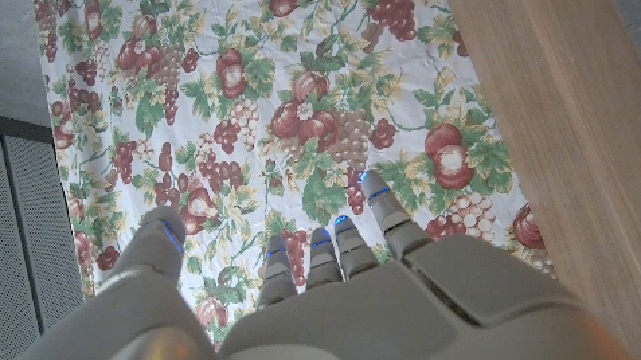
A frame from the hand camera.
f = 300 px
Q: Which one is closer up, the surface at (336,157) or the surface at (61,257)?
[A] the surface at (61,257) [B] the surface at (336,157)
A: B
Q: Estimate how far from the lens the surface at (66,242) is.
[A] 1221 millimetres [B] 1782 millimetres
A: A
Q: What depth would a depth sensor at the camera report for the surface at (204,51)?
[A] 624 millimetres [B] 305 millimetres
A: A
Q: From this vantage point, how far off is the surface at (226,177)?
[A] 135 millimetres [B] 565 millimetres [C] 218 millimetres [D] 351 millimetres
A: B
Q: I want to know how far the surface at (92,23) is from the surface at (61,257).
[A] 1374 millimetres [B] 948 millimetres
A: B
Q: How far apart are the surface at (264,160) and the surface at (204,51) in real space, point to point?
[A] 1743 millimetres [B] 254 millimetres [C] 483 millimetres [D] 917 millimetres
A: B
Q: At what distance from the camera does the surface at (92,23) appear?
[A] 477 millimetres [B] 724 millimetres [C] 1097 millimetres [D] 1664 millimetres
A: B
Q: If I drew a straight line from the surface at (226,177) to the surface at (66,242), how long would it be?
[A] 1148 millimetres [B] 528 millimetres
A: A
